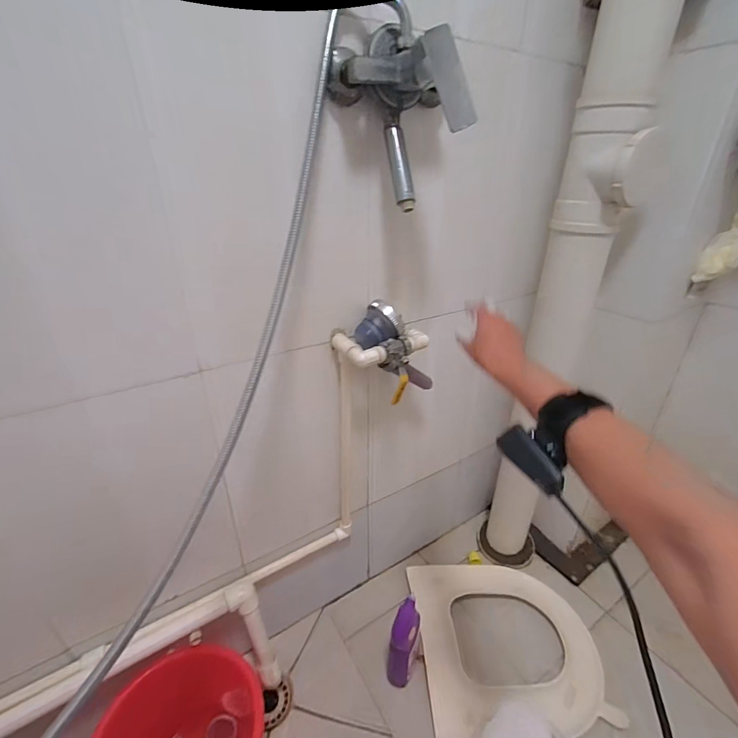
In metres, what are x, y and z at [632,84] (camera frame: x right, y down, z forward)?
(0.414, -0.446, 0.606)

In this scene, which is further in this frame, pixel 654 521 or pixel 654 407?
pixel 654 407

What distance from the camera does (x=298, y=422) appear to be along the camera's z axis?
0.758m

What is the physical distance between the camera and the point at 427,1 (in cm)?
58.1

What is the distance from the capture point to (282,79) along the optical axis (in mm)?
536

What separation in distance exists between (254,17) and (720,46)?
697 millimetres

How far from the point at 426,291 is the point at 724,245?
577 mm

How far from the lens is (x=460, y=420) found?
1021mm

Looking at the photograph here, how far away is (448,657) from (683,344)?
92.9 cm

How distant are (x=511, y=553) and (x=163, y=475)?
0.965 meters

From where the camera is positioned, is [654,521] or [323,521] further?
[323,521]

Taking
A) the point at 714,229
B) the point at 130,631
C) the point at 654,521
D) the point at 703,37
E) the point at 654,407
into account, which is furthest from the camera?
the point at 654,407

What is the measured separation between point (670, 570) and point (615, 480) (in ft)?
0.222

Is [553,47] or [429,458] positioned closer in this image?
[553,47]

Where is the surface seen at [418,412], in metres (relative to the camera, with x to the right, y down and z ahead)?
(0.121, 0.105, 0.935)

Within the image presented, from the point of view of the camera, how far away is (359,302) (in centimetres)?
69.2

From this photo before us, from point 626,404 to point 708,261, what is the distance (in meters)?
0.438

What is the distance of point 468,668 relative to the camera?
0.862 metres

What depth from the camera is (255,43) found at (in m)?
0.501

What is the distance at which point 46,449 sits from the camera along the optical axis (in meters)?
0.718

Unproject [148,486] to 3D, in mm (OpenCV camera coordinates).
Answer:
(-344, 183, 602)

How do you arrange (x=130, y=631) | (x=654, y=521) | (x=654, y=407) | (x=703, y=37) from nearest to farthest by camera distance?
(x=654, y=521)
(x=130, y=631)
(x=703, y=37)
(x=654, y=407)

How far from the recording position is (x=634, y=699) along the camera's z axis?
80.4 cm
